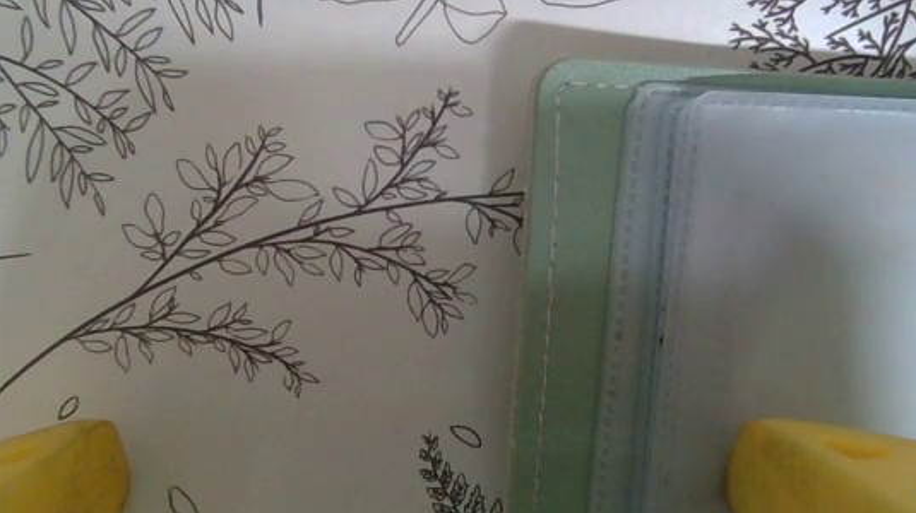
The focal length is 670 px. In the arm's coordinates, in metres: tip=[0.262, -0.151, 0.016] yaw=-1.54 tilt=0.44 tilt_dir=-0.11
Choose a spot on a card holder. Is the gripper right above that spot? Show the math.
Card holder: pixel (567, 356)
Where the gripper would land: (452, 434)
Error right in the image ~ 0.015 m
Error up in the image ~ 0.013 m
Image right, in the arm's axes = (cos(yaw), sin(yaw)) = (cos(-1.54), sin(-1.54)) = (0.031, -1.000)
Image up, in the arm's axes = (-sin(yaw), cos(yaw)) = (1.000, 0.031)
Move = error right * image right + error up * image up = 0.015 * (0.031, -1.000) + 0.013 * (1.000, 0.031) = (0.013, -0.015) m
New position = tip + move = (0.262, -0.151) + (0.013, -0.015) = (0.275, -0.166) m
Distance to move = sqrt(0.013**2 + (-0.015)**2) = 0.01985 m
Lined up (within 0.02 m)? 0.01985 < 0.02, so yes
